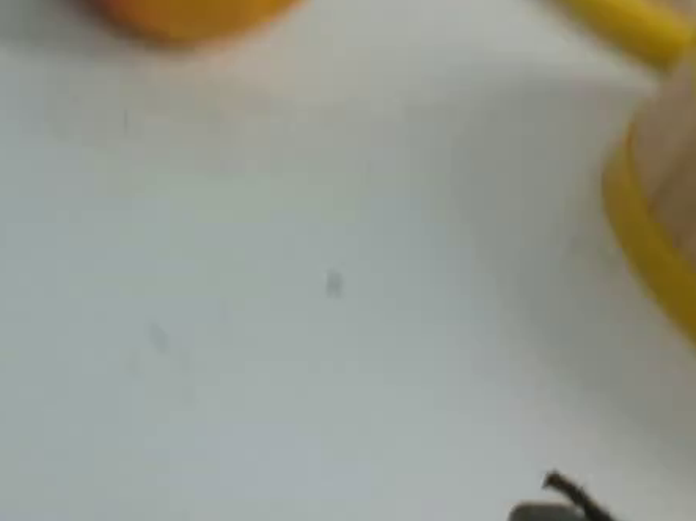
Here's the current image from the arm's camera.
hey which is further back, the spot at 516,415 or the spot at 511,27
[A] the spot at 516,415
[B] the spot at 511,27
B

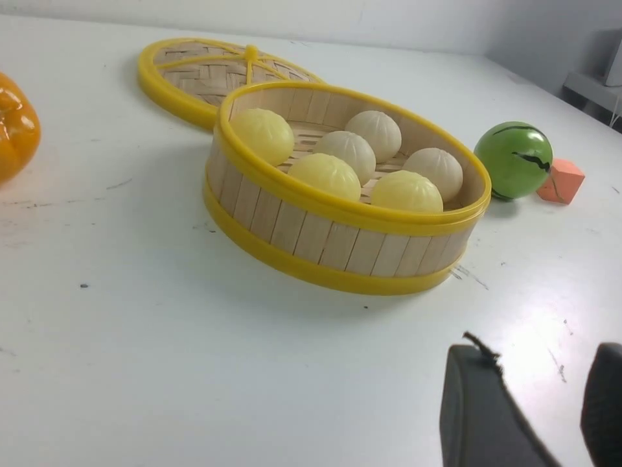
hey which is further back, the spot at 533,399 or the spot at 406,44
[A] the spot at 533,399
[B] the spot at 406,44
B

